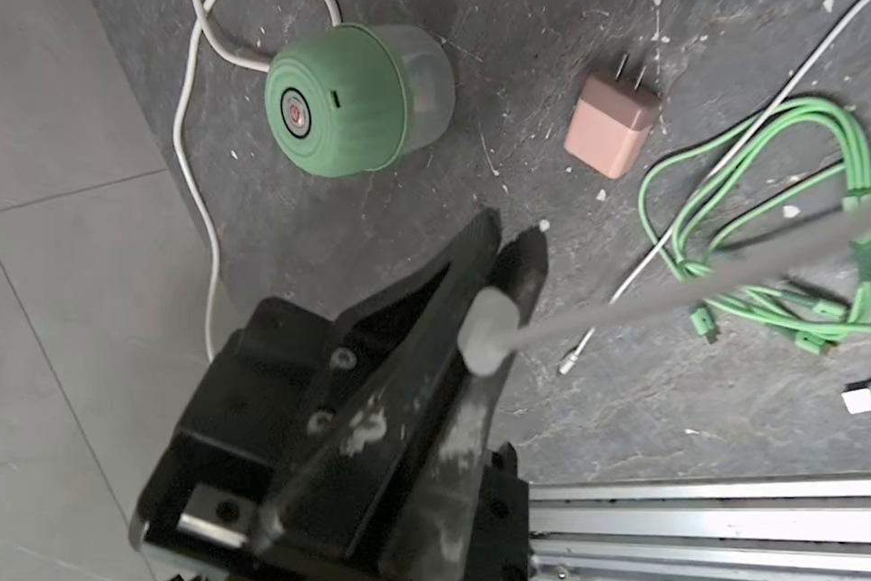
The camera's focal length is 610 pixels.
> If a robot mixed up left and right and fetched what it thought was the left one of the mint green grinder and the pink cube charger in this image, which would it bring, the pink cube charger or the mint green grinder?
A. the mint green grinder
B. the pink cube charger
B
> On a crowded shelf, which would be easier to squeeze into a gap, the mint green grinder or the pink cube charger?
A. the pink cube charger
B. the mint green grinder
A
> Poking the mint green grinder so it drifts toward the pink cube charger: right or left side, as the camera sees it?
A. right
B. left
B
